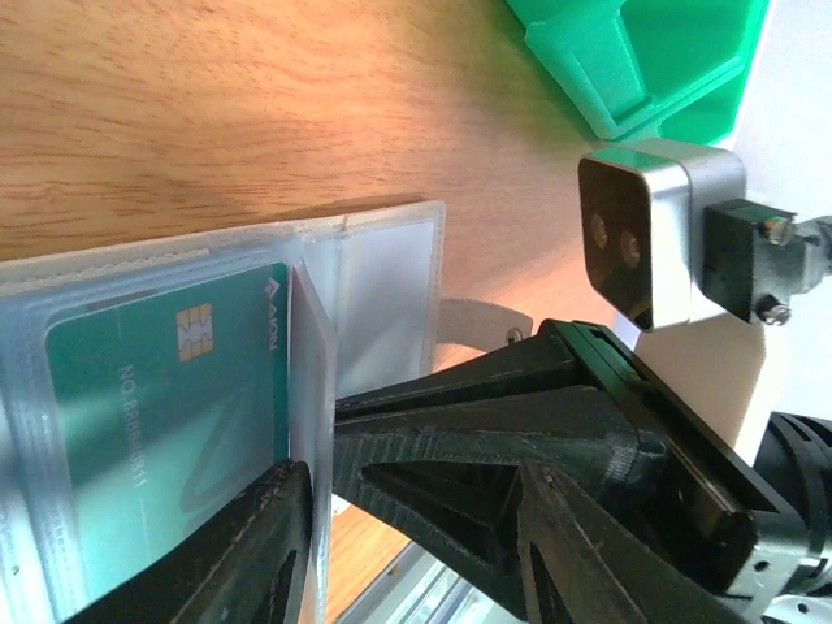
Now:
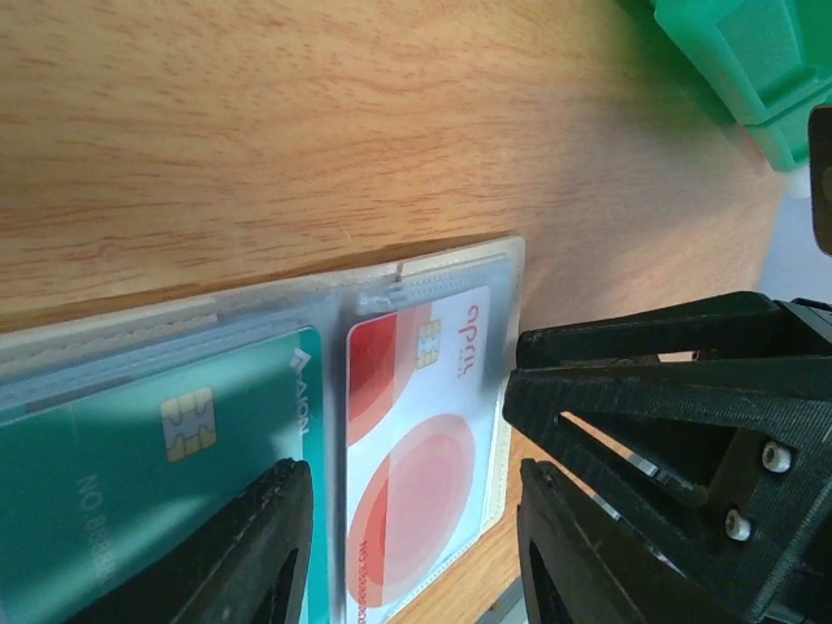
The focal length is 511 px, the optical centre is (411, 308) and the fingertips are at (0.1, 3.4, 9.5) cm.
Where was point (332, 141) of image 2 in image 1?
[253, 117]
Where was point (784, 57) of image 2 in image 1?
[628, 85]
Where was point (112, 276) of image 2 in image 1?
[55, 216]
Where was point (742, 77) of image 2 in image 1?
[597, 98]
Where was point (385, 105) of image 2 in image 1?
[299, 91]
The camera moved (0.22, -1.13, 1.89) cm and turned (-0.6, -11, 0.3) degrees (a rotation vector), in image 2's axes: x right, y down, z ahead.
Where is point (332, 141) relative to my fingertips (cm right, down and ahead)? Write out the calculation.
In image 1: (253, 117)
Lens distortion: small
With the camera's turn undone = (253, 117) rotated by (0.6, 11, -0.3) degrees = (354, 119)
Shift in x = 354 - 332 = 22 px
Pixels from centre = 354 - 411 = -57 px
Depth = (focal length * move right - pixels from centre * move ahead) / shift = (511 * 0.22 - (-57) * 1.89) / 22 = (112.42 - (-107.73)) / 22 = 220.15 / 22 = 10.0 cm
Right of the camera = (x - centre x) * depth / focal length = (332 - 411) * 10.0 / 511 = -1.5 cm
Down from the camera = (y - centre y) * depth / focal length = (141 - 308) * 10.0 / 511 = -3.3 cm
Offset = (right, down, depth) - fingertips = (-1.5, -3.3, 10.0) - (0.1, 3.4, 9.5) = (-1.6, -6.7, 0.5) cm
Is that point where the fingertips would close? no
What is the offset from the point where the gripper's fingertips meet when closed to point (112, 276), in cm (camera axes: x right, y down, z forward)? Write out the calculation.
In image 1: (55, 216)
Lens distortion: small
With the camera's turn undone = (55, 216) rotated by (0.6, 11, -0.3) degrees = (184, 222)
Shift in x = 184 - 112 = 72 px
Pixels from centre = 184 - 411 = -227 px
Depth = (focal length * move right - pixels from centre * move ahead) / shift = (511 * 0.22 - (-227) * 1.89) / 72 = (112.42 - (-429.03)) / 72 = 541.45 / 72 = 7.5 cm
Right of the camera = (x - centre x) * depth / focal length = (112 - 411) * 7.5 / 511 = -4.4 cm
Down from the camera = (y - centre y) * depth / focal length = (276 - 308) * 7.5 / 511 = -0.5 cm
Offset = (right, down, depth) - fingertips = (-4.4, -0.5, 7.5) - (0.1, 3.4, 9.5) = (-4.5, -3.9, -2.0) cm
Is that point where the fingertips would close? no
